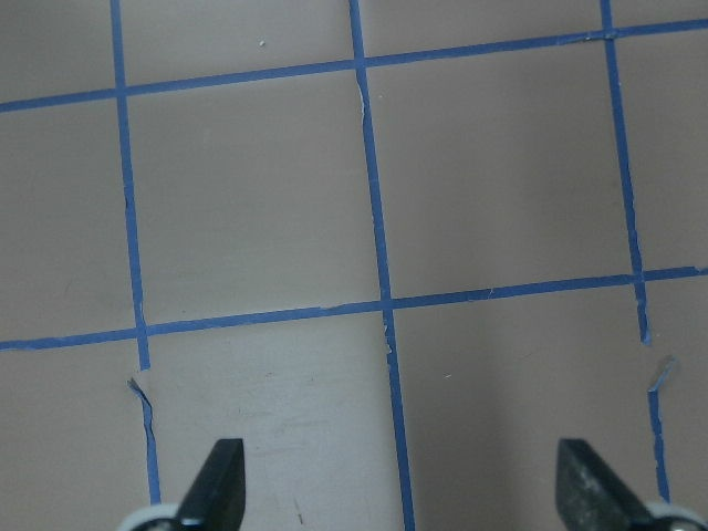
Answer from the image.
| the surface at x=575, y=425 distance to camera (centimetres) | 48.3 |
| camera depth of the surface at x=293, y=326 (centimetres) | 49.3 |
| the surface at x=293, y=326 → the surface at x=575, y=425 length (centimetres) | 28.3 |
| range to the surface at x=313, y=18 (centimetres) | 50.3 |
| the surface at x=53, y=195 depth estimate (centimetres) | 50.3 |
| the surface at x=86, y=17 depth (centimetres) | 50.9 |
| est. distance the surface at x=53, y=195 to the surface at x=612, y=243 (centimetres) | 54.5 |
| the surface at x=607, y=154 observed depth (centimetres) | 49.1 |
